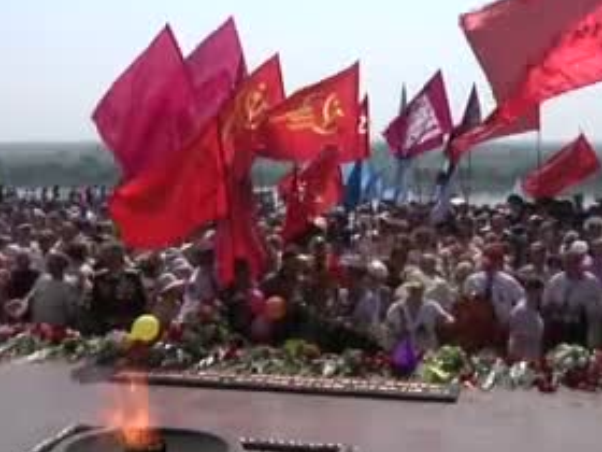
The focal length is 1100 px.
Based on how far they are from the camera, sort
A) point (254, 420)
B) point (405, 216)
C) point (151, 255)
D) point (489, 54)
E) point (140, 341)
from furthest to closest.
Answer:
point (405, 216), point (151, 255), point (140, 341), point (254, 420), point (489, 54)

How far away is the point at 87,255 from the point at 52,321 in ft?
5.22

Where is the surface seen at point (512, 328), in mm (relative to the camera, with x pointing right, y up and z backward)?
(1990, -961, -10311)

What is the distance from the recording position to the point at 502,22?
6.33 m

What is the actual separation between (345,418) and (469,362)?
6.02 feet

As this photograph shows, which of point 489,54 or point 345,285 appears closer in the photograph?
point 489,54

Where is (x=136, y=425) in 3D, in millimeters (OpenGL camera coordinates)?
(-961, -1162, -6368)

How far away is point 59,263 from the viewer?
11.4 m

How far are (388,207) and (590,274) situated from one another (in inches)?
572

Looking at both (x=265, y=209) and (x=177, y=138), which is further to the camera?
(x=265, y=209)

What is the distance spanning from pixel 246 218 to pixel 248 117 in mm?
1710

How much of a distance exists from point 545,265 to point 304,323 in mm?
3911

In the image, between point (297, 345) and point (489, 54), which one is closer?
point (489, 54)

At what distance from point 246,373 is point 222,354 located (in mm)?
479

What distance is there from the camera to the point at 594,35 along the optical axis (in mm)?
6370

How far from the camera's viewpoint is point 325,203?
1389 centimetres

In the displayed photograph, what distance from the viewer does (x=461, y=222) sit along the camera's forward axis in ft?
64.9

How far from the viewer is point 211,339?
1029 centimetres

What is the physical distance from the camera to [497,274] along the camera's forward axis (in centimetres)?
1087

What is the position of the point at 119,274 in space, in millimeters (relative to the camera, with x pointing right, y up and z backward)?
(-1864, -497, -11203)

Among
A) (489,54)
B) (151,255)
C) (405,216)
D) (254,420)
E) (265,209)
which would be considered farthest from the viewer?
(265,209)

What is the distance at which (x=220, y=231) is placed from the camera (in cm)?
1067

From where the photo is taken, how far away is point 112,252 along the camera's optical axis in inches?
437
